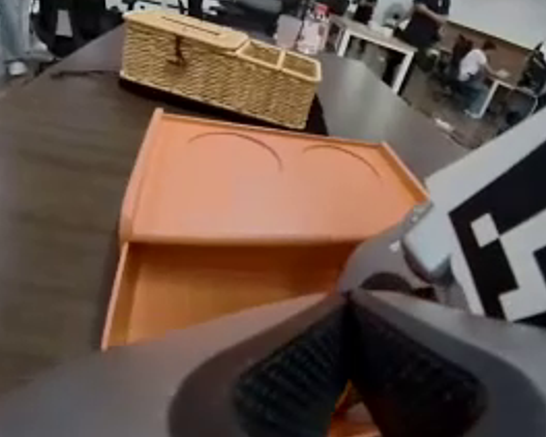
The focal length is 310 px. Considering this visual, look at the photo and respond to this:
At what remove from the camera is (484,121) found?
294.5 cm

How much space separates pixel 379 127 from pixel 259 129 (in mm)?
359

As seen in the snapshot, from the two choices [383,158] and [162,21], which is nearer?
[383,158]

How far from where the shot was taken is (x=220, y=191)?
23.4cm

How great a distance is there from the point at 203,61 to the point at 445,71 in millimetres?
3785

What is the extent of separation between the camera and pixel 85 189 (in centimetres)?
28.7

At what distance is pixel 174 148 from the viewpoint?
25.4cm

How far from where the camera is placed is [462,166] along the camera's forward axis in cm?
9.9

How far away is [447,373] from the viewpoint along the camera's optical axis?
0.221 ft

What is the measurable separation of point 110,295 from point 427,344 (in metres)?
0.215

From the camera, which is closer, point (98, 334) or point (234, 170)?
point (98, 334)

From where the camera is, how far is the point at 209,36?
0.414m

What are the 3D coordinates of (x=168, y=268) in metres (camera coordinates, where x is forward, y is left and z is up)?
(0.248, 0.081, -0.040)

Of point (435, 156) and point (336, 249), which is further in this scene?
point (435, 156)

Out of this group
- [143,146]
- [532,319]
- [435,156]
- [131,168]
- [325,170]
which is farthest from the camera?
[435,156]

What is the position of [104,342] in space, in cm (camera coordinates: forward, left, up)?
(15.4, 8.5, -6.5)

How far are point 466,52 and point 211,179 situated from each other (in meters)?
4.053

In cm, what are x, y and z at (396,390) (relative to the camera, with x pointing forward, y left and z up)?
(9.0, -3.6, -5.6)

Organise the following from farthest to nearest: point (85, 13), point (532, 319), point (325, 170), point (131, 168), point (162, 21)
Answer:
point (85, 13) → point (162, 21) → point (131, 168) → point (325, 170) → point (532, 319)

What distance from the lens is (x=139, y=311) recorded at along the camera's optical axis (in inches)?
8.61

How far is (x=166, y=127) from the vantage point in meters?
0.269

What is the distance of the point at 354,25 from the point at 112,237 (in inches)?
117.50

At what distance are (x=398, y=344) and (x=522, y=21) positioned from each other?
468.0cm
